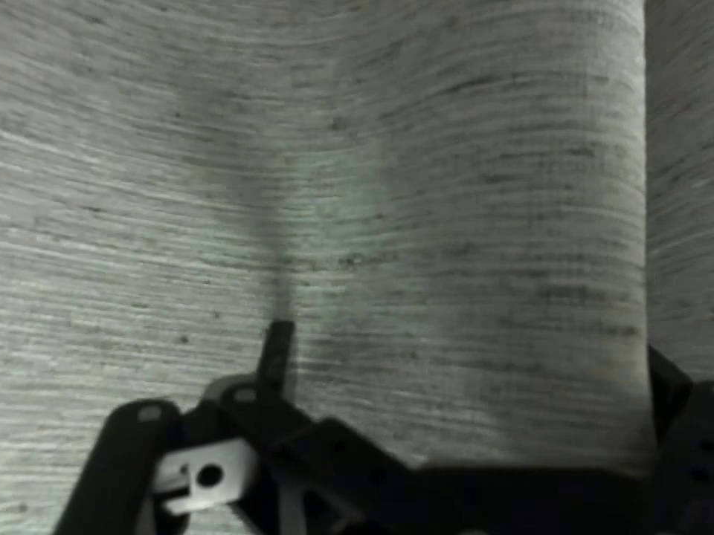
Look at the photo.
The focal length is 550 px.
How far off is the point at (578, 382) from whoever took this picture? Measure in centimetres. 11.0
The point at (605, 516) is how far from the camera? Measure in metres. 0.085
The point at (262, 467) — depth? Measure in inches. 4.5
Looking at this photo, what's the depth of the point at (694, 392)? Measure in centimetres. 11.8
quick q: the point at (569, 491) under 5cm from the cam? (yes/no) no
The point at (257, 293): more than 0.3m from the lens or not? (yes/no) no
